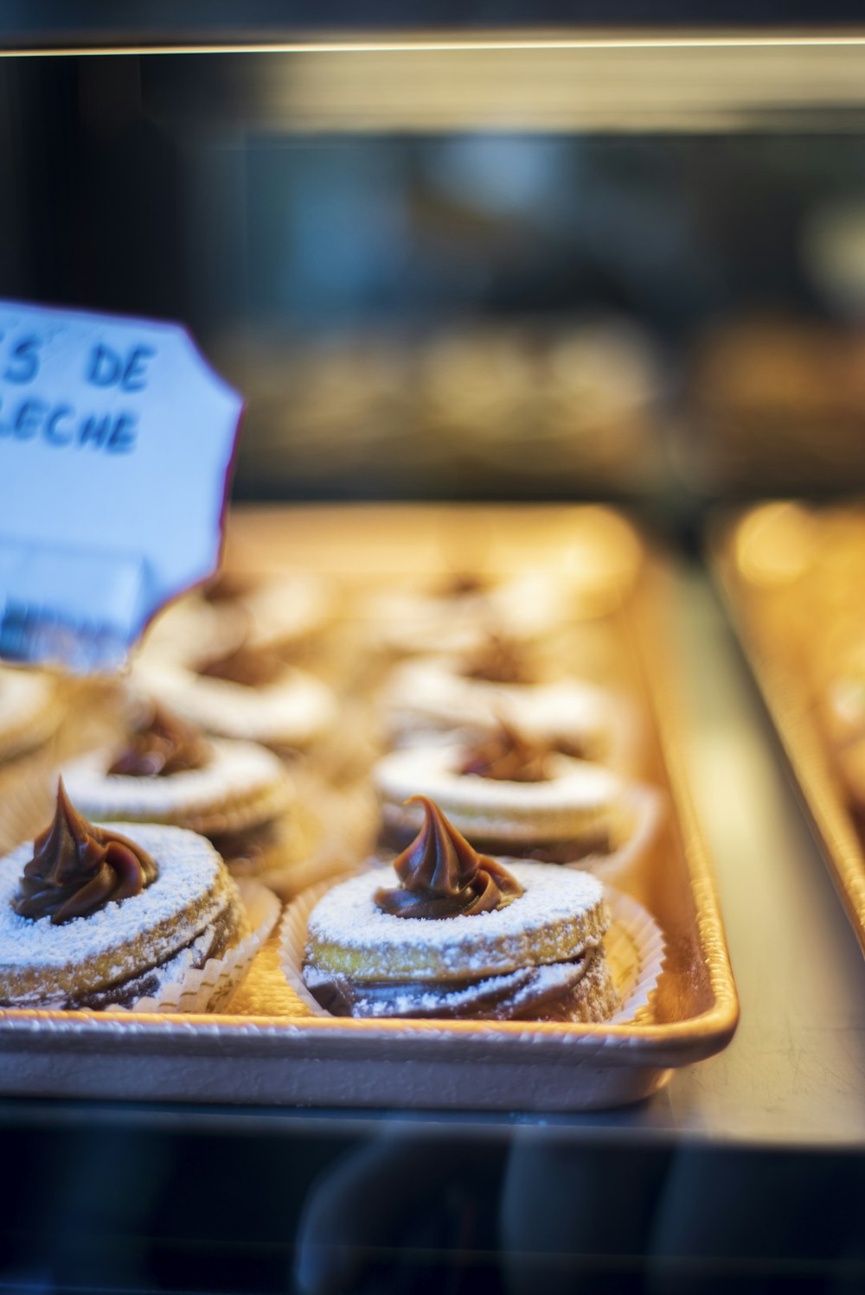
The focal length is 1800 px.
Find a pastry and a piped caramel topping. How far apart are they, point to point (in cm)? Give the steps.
Pastry: pixel (461, 936), depth ≈ 40.9 cm
Piped caramel topping: pixel (445, 874), depth ≈ 42.3 cm
Offset in the image plane ≈ 1.3 cm
Depth offset = 42.3 − 40.9 = 1.4 cm
Distance = √(offset in the image plane² + depth offset²) = √(1.3² + 1.4²) = 1.9 cm
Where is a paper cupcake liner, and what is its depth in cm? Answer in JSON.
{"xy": [619, 948], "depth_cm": 46.1}
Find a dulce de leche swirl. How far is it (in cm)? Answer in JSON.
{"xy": [80, 868], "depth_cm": 42.7}
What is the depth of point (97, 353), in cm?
43.5
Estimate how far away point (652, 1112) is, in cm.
39.6
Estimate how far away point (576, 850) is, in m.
0.491
